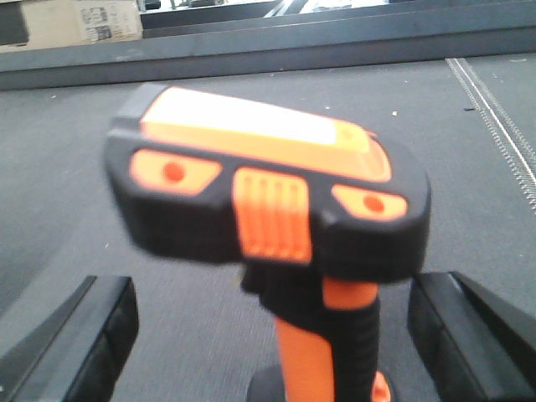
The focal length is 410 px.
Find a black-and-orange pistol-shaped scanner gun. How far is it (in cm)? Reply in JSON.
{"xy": [298, 196], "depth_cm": 12.0}
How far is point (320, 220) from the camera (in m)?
0.117
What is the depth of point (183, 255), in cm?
12.2
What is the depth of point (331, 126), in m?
0.142
